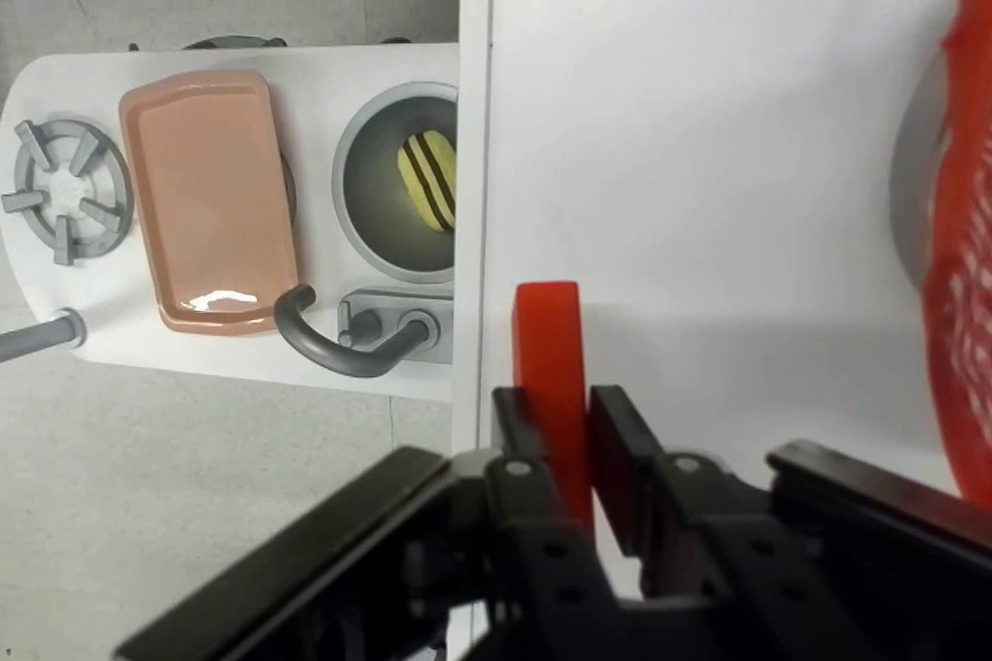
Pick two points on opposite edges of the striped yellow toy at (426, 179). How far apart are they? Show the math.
Real size ≈ 8.0 cm
Endpoints: (426, 131), (426, 223)
Size in the image = 223 − 131 = 92 px
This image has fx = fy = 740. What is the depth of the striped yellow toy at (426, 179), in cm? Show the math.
Distance from the camera = focal length × real size ÷ size in the image = 740 × 8.0 ÷ 92 = 64.3 cm
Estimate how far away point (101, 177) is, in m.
0.714
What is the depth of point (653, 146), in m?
0.217
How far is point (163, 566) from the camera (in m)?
1.452
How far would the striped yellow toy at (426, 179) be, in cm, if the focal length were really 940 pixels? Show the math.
Distance from the camera = focal length × real size ÷ size in the image = 940 × 8.0 ÷ 92 = 81.7 cm
